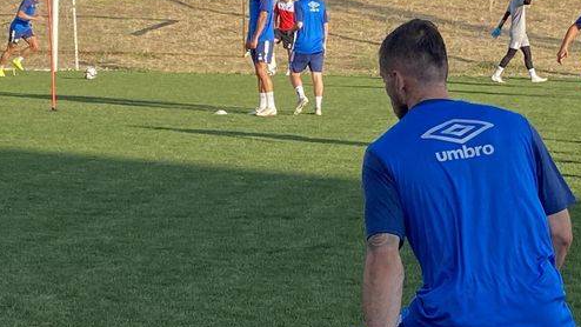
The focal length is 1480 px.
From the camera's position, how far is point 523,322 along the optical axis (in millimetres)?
4002

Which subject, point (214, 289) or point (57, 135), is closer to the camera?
point (214, 289)

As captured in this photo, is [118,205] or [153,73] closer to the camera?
[118,205]

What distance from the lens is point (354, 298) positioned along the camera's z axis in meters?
8.78

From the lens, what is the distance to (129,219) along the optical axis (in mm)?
11780

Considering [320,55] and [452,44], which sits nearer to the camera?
[320,55]

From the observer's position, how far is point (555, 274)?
13.5 feet

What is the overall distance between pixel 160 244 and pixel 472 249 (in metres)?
6.78

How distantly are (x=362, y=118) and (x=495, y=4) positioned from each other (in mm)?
22332

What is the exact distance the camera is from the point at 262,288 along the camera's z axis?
9.04 m

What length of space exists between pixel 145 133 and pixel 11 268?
910cm

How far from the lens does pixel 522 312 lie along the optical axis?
4.01 m

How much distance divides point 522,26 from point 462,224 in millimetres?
27192

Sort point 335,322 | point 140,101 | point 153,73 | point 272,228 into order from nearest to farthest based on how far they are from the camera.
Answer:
point 335,322 < point 272,228 < point 140,101 < point 153,73

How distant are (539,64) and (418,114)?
31.4 m

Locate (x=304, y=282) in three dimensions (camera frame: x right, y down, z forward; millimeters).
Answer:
(83, 745, 9238)

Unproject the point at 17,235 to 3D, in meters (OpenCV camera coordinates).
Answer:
(-1.98, 0.53, 11.00)

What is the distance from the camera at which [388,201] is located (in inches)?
159

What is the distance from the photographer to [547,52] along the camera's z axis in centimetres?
3664

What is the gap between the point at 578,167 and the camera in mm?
15347

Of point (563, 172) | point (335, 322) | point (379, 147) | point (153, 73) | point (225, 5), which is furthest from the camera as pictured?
point (225, 5)

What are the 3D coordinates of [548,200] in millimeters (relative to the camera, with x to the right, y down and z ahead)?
(743, 105, 4214)

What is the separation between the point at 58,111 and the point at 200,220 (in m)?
10.8
